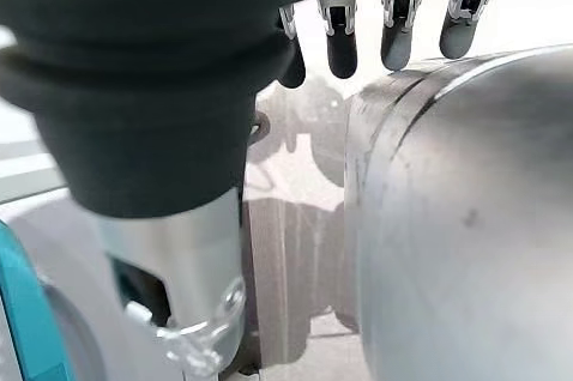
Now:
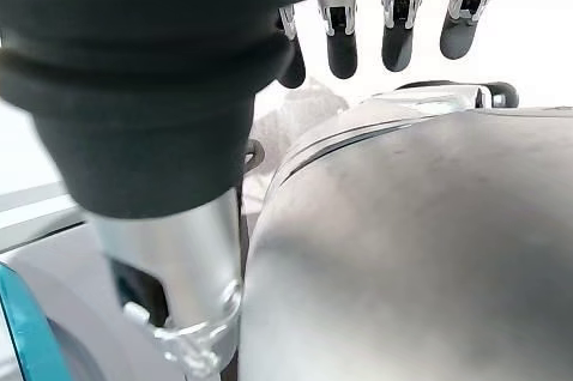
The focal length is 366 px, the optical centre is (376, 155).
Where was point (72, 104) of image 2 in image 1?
on the gripper
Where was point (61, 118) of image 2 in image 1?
on the gripper
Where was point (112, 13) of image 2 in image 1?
on the gripper
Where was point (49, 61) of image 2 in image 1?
on the gripper
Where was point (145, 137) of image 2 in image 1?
on the gripper
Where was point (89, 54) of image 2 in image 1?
on the gripper
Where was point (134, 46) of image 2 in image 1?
on the gripper
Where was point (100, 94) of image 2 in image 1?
on the gripper
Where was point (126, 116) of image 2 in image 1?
on the gripper
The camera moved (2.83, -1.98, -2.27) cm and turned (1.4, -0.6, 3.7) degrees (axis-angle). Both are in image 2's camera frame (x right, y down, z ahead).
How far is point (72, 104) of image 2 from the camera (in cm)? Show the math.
In image 1: it moves with the camera, so can't triangulate
Depth ≈ 4.5 cm
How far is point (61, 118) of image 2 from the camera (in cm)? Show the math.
In image 1: it moves with the camera, so can't triangulate
Depth ≈ 4.6 cm
